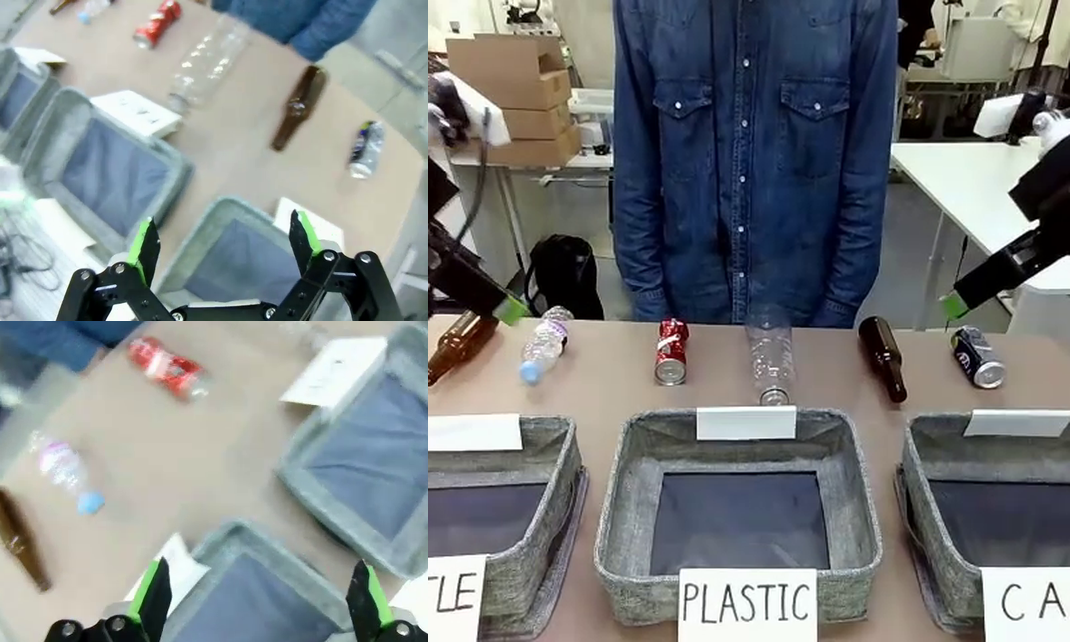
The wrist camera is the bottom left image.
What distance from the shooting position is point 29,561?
17.78 inches

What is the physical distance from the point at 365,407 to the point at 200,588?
0.349 m

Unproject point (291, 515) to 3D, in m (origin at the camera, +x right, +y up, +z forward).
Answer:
(0.103, -0.046, 0.432)

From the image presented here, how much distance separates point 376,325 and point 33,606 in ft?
2.421

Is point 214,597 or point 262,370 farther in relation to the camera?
point 262,370

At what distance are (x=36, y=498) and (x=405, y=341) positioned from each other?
62.6 centimetres

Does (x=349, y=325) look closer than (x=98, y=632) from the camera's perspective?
No

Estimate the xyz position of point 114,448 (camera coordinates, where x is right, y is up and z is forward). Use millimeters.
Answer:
(-155, 51, 493)

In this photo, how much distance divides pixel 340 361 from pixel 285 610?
1.101 feet

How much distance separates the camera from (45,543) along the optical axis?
0.484m

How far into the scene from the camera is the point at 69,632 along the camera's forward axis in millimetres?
90

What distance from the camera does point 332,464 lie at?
0.431 m

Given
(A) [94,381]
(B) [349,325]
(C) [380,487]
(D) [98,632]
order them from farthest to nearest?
(A) [94,381] → (B) [349,325] → (C) [380,487] → (D) [98,632]

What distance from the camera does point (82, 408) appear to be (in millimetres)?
521

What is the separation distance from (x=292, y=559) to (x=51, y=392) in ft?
6.412

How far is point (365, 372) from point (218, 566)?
315 millimetres

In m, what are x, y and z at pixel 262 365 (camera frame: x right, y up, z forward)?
(0.071, 0.177, 0.477)

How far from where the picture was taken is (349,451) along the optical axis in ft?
1.409

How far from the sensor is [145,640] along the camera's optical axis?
0.294ft

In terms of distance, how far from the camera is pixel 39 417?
177.7cm

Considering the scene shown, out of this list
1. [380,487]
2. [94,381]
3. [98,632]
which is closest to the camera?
[98,632]

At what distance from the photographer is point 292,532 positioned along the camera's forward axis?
0.428m

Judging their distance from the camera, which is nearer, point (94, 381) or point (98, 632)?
point (98, 632)
